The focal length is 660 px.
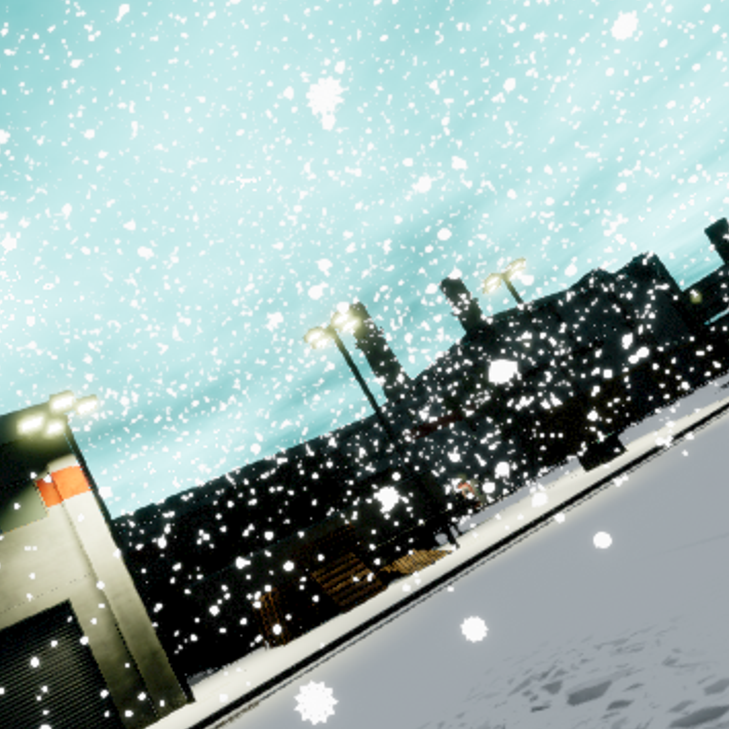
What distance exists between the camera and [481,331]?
69999mm

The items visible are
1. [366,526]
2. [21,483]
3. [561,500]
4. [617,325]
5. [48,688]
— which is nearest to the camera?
[48,688]

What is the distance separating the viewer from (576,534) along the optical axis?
50.0 ft

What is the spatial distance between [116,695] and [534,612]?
1441 centimetres

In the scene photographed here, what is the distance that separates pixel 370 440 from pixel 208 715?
39849 mm

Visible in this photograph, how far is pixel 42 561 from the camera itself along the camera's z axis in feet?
61.5

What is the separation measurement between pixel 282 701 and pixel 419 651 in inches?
142

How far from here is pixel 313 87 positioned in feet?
10.1

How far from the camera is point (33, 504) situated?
19.6 metres

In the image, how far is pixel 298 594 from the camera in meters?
22.4

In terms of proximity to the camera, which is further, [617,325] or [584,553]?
[617,325]

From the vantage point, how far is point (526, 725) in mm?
5490

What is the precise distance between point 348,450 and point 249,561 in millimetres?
25951

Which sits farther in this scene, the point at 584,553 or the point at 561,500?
the point at 561,500

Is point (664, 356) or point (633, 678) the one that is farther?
point (664, 356)

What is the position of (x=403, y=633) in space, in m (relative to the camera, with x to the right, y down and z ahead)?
(0.79, 5.64, 13.34)

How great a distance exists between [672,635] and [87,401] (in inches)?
709

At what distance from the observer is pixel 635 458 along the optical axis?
2419 cm

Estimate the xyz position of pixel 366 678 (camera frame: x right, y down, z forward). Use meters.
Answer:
(0.03, 5.31, 10.60)

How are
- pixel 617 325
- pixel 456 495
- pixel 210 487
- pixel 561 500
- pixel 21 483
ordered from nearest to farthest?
pixel 21 483 < pixel 561 500 < pixel 210 487 < pixel 456 495 < pixel 617 325

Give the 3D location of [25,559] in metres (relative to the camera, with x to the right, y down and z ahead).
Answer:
(-10.51, 6.07, 18.52)

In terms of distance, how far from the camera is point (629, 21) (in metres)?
4.71

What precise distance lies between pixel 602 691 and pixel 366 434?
48270 millimetres
